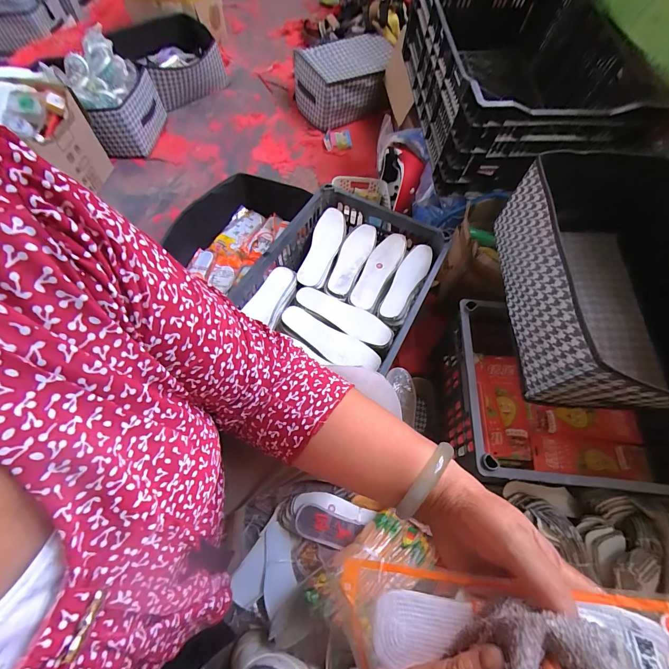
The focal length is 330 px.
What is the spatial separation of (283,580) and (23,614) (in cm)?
61.1

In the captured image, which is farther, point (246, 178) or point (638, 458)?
point (246, 178)

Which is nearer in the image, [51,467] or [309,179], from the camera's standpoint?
[51,467]

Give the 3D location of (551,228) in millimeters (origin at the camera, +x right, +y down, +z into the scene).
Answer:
(352, -172, 544)

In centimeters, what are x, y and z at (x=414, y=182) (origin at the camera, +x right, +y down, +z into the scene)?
(25.7, -49.3, 108.3)

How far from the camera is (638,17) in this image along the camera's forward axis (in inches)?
28.97

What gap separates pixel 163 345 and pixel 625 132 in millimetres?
961

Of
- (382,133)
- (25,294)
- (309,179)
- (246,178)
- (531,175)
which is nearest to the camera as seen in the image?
(25,294)

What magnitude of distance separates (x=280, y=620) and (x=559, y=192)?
3.206 feet

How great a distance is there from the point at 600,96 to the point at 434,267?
0.59 metres

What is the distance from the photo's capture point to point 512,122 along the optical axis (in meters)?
0.65

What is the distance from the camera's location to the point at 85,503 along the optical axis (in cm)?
18.0

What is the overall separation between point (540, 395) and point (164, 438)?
583 millimetres

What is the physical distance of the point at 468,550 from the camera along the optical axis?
24.0 centimetres

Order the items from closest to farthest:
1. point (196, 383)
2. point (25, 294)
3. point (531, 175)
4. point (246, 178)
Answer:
point (25, 294) → point (196, 383) → point (531, 175) → point (246, 178)

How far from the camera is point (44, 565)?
167mm

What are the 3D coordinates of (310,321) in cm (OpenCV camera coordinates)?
(-5.1, -2.9, 72.3)

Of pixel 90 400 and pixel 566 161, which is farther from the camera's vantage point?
pixel 566 161

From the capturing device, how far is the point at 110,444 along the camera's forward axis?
0.620ft

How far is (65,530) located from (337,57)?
6.049ft

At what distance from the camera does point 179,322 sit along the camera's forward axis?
0.733 ft

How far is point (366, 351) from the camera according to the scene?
0.70 meters

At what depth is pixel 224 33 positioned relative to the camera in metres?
2.02
